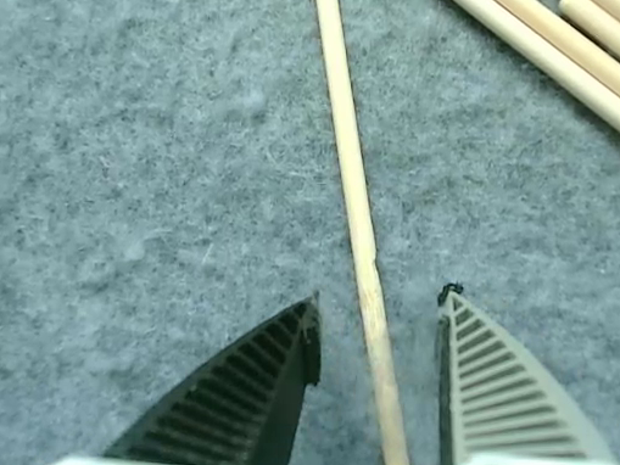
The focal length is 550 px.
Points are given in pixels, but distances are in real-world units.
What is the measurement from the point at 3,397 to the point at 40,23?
10.4 cm

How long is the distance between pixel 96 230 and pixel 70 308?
22 mm

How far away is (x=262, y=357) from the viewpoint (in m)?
0.109

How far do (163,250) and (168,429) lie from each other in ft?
0.213

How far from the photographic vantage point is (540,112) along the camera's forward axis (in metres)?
0.132

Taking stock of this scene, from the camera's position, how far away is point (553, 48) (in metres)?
0.127

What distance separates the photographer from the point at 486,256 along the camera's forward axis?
13.1cm

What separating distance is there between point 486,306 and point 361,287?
0.100ft

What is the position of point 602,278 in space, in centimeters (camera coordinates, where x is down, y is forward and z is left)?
(1.1, 12.6, -6.8)

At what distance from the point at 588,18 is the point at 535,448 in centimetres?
10.0

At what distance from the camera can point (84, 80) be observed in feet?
0.511

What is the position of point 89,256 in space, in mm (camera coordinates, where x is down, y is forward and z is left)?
(6, 151, 59)

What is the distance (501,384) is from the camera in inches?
3.71

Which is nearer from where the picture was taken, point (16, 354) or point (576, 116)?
point (576, 116)

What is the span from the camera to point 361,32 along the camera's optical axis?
0.465 ft

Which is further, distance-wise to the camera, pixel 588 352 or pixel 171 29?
pixel 171 29

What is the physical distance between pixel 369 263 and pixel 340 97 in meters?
0.043

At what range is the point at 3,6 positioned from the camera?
163 mm

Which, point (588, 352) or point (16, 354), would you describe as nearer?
point (588, 352)

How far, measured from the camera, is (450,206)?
13.4 cm

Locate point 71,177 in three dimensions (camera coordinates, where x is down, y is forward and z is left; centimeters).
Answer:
(-1.5, 15.4, 6.5)
